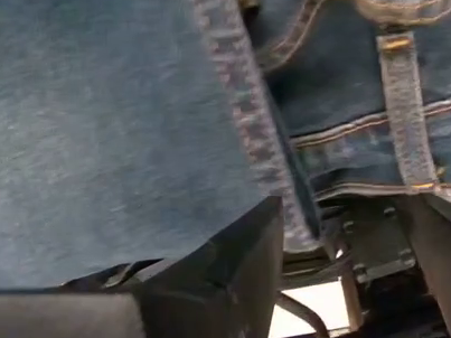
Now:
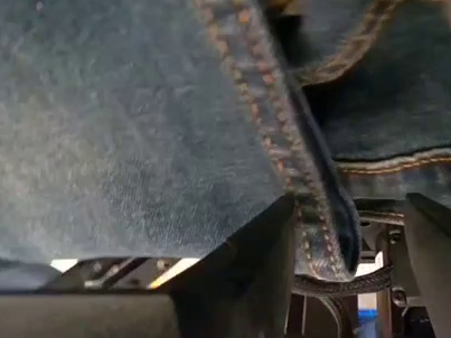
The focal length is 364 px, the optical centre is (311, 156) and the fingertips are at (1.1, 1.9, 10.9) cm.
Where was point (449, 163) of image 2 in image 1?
[377, 126]
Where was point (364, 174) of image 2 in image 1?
[315, 144]
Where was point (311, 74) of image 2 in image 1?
[268, 56]
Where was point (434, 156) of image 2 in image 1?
[366, 121]
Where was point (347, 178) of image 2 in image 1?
[303, 153]
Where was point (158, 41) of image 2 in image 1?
[152, 32]
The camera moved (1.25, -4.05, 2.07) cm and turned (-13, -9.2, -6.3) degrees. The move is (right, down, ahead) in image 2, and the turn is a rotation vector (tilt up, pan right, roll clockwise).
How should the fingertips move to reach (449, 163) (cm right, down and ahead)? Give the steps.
In image 1: (377, 126)
Lens distortion: small
Corrected for the turn = (377, 126) rotated by (13, 9.2, 6.3) degrees = (452, 48)
Parallax in y = 48 - 163 = -115 px
Pixels from centre = 48 - 156 = -108 px
Depth = (focal length * move down - pixels from centre * move ahead) / parallax = (364 * (-4.05) - (-108) * 2.07) / (-115) = (-1474.2 - (-223.56)) / (-115) = -1250.64 / (-115) = 10.9 cm
Right of the camera = (x - centre x) * depth / focal length = (449 - 311) * 10.9 / 364 = 4.1 cm
Down from the camera = (y - centre y) * depth / focal length = (163 - 156) * 10.9 / 364 = 0.2 cm
From the fingertips = (right, down, depth) - fingertips = (4.1, 0.2, 10.9) - (1.1, 1.9, 10.9) = (3.0, -1.7, 0.0) cm
Between the fingers? maybe
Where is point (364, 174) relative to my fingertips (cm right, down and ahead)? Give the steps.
In image 1: (315, 144)
Lens distortion: small
Corrected for the turn = (315, 144) rotated by (13, 9.2, 6.3) degrees = (381, 62)
Parallax in y = 62 - 174 = -112 px
Pixels from centre = 62 - 156 = -94 px
Depth = (focal length * move down - pixels from centre * move ahead) / parallax = (364 * (-4.05) - (-94) * 2.07) / (-112) = (-1474.2 - (-194.58)) / (-112) = -1279.62 / (-112) = 11.4 cm
Right of the camera = (x - centre x) * depth / focal length = (364 - 311) * 11.4 / 364 = 1.7 cm
Down from the camera = (y - centre y) * depth / focal length = (174 - 156) * 11.4 / 364 = 0.6 cm
From the fingertips = (right, down, depth) - fingertips = (1.7, 0.6, 11.4) - (1.1, 1.9, 10.9) = (0.6, -1.3, 0.5) cm
Between the fingers? maybe
